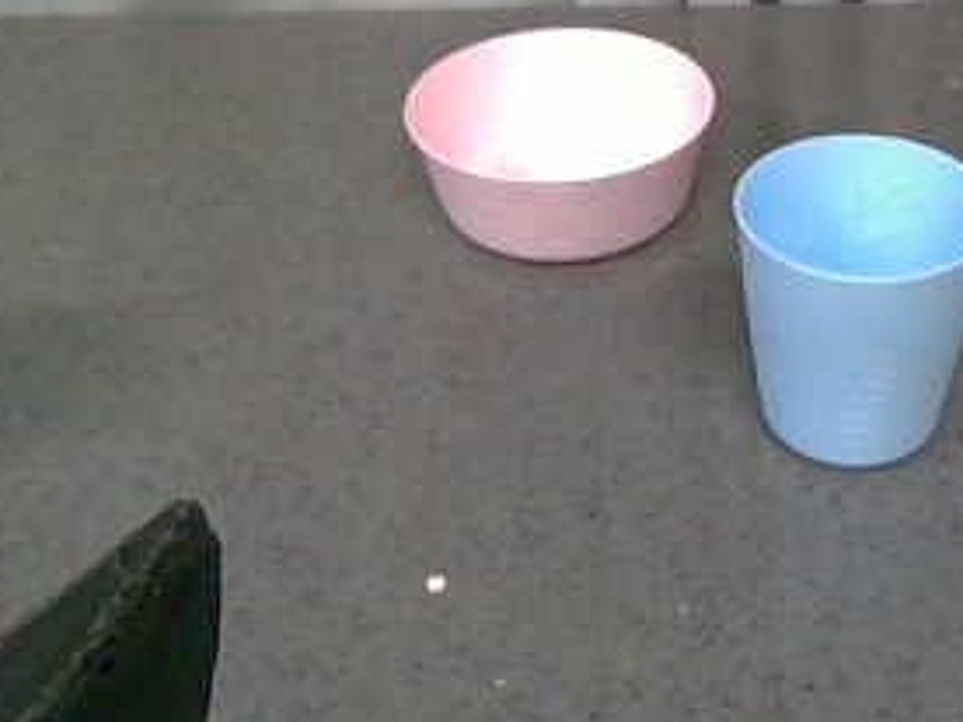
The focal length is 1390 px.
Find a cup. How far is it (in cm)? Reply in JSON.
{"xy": [870, 231], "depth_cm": 44.7}
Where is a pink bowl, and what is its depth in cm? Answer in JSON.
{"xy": [560, 137], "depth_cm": 59.5}
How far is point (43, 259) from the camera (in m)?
0.53
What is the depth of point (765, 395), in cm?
43.9
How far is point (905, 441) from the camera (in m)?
0.43
